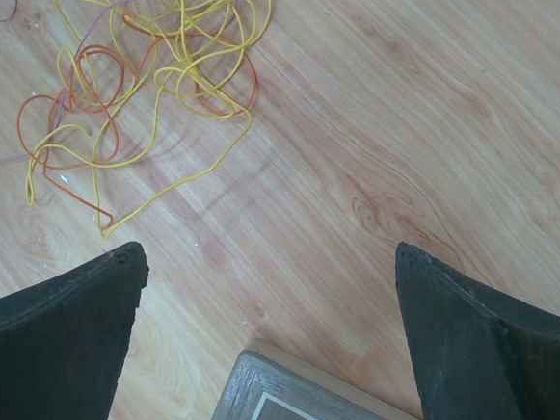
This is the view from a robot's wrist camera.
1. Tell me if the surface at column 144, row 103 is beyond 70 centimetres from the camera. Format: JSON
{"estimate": false}
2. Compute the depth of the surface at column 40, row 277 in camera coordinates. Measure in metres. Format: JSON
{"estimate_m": 0.317}
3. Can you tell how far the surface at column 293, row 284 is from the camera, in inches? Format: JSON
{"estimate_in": 10.9}
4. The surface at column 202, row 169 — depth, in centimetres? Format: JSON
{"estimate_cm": 28.8}
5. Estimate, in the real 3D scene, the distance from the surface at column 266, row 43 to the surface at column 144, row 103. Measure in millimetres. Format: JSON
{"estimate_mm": 97}
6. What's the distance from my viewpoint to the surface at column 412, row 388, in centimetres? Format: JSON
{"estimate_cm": 26.5}
